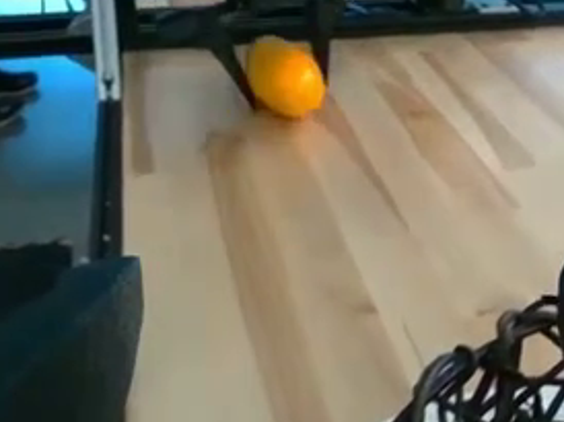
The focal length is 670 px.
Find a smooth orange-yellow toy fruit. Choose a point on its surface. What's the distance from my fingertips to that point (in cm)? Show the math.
Where the fingertips would meet: pixel (368, 297), depth ~ 10.9 cm
Smooth orange-yellow toy fruit: pixel (289, 83), depth ~ 56.0 cm
Ahead = object depth - fingertip depth = 56.0 - 10.9 = 45.1 cm
Right of the fingertips ~ -2.2 cm
Down from the fingertips ~ -10.1 cm
Total distance = sqrt(ahead**2 + right**2 + down**2) = sqrt(45.1**2 + (-2.2)**2 + (-10.1)**2) = 46.3 cm
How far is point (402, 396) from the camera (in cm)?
33.8
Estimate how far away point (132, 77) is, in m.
0.650
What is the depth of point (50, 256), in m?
1.723
